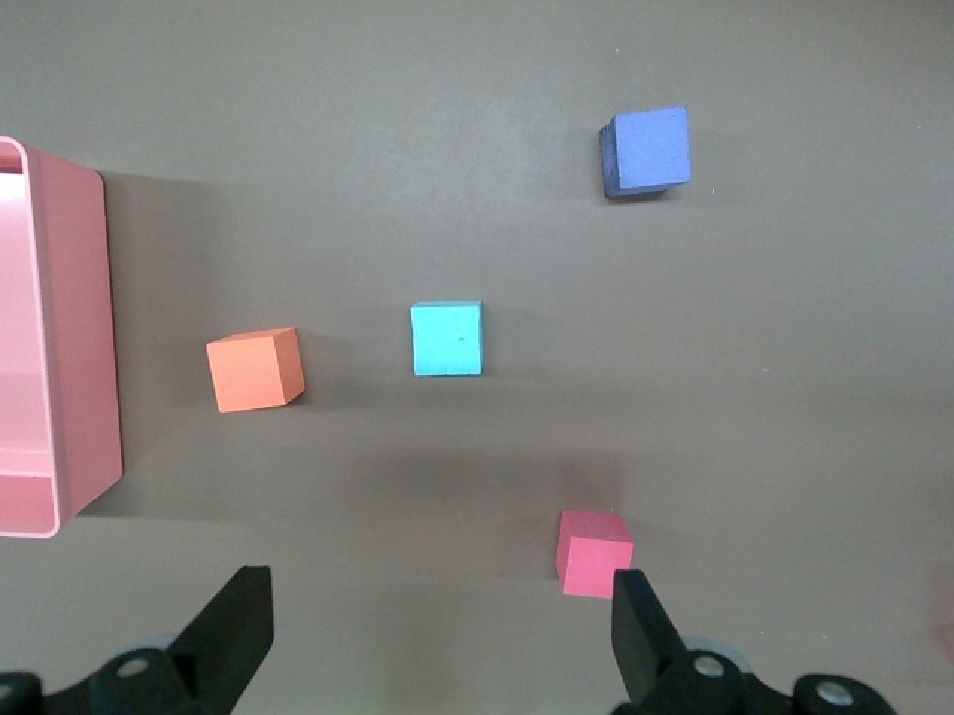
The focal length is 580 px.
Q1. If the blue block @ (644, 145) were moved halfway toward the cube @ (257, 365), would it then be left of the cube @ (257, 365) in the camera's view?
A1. No.

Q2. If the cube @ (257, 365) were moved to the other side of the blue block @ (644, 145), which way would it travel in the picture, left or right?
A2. Right.

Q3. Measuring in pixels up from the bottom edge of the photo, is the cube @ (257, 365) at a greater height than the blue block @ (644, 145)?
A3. No.

